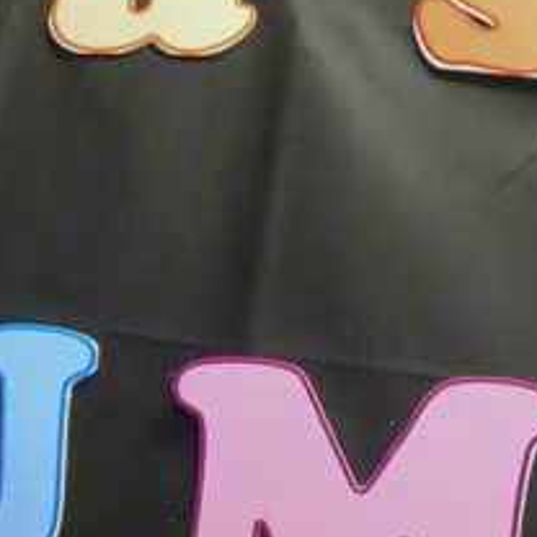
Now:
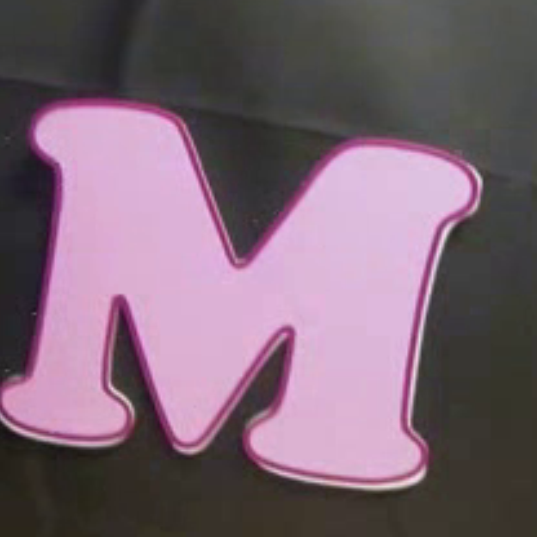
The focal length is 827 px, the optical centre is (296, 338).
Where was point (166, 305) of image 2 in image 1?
[299, 526]
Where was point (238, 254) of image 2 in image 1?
[359, 481]
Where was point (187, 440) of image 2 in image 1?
out of view
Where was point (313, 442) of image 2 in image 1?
out of view
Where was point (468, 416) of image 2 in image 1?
out of view
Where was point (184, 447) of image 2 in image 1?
out of view
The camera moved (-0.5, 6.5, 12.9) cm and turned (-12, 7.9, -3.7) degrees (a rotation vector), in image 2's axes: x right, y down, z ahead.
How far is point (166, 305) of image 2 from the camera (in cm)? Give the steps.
In image 1: (299, 526)
Lens distortion: too large to triangulate
Estimated depth ~ 68.5 cm
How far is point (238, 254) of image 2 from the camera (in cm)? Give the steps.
In image 1: (359, 481)
Lens distortion: too large to triangulate
Estimated depth ~ 68.0 cm
